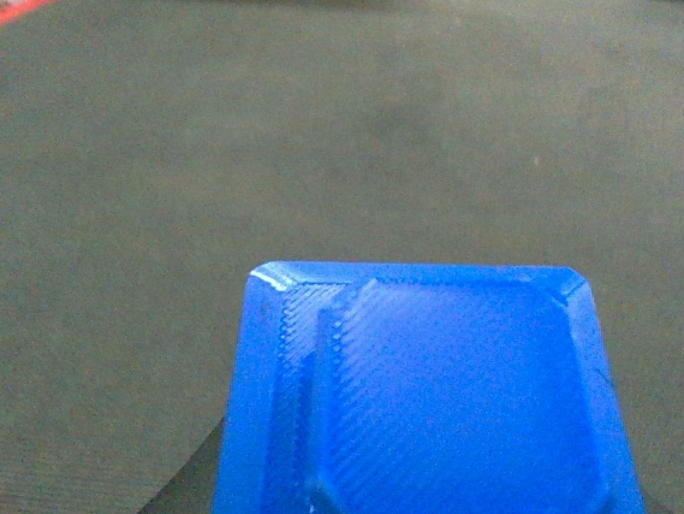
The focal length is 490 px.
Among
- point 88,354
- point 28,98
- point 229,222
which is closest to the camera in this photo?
point 88,354

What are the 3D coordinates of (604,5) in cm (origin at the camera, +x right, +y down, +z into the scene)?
(47.8, -46.0, 88.9)

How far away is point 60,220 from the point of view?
0.357 m

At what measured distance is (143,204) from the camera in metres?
0.375

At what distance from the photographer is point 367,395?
0.068 m

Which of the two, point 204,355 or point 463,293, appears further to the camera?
point 204,355

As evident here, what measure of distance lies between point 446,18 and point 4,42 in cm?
62.0

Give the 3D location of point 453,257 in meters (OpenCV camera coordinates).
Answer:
(0.078, 0.000, 0.337)

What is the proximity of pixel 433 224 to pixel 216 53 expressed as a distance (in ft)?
1.368

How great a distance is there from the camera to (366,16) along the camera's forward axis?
76.7 centimetres

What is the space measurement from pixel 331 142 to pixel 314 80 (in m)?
0.153

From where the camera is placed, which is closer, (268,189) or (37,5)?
(268,189)

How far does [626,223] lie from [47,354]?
407 millimetres

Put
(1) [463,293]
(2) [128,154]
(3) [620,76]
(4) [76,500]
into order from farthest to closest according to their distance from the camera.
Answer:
1. (3) [620,76]
2. (2) [128,154]
3. (4) [76,500]
4. (1) [463,293]

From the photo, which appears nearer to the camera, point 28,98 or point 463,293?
point 463,293

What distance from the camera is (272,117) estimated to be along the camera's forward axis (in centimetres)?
49.4

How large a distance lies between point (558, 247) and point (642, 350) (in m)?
0.096

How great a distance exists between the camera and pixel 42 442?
0.229 meters

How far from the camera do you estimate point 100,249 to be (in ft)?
1.096

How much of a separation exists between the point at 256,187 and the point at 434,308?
0.343 metres

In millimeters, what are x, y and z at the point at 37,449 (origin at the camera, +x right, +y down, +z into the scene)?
(-143, 90, 227)

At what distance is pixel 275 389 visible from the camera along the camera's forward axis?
0.070m

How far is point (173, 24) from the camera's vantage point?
706mm
